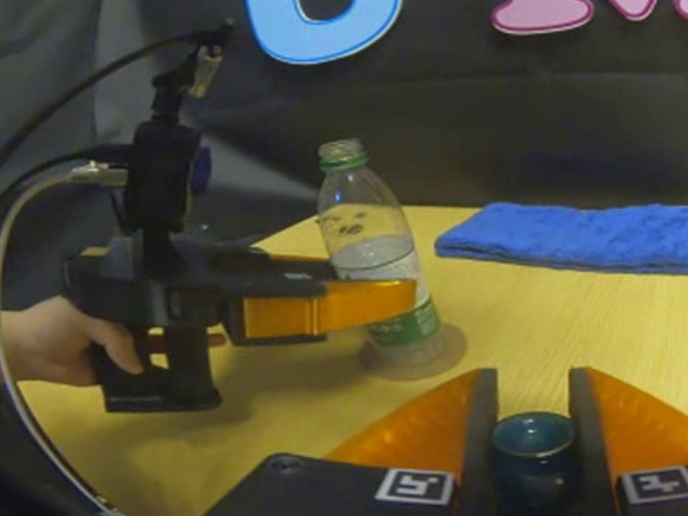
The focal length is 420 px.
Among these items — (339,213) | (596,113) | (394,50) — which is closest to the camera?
(339,213)

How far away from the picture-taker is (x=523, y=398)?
0.28m

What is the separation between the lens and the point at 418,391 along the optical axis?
12.85 inches

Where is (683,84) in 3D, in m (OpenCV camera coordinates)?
(0.356, -0.231, 0.309)

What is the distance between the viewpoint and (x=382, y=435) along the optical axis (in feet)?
0.34

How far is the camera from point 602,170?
0.46 metres

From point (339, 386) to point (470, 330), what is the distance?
0.14 meters

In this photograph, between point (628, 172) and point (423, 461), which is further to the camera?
point (628, 172)

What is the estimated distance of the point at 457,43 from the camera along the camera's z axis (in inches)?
17.63

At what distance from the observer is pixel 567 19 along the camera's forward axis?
0.34 metres

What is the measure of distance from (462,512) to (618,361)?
284mm

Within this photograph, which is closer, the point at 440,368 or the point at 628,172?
the point at 440,368

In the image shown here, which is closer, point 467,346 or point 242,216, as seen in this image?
point 467,346

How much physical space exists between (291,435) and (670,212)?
54.5 cm

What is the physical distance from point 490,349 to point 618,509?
308mm

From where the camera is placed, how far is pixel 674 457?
6.1cm

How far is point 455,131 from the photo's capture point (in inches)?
22.13

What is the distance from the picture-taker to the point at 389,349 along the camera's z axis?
13.56 inches

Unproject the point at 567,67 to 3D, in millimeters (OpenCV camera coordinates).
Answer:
(241, -260, 389)

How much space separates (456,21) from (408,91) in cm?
14.5

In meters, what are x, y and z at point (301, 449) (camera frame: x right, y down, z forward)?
(-0.053, 0.170, 0.301)

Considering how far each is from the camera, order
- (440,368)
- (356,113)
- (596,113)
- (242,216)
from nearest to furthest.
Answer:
1. (440,368)
2. (596,113)
3. (356,113)
4. (242,216)

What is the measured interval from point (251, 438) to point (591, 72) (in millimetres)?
567
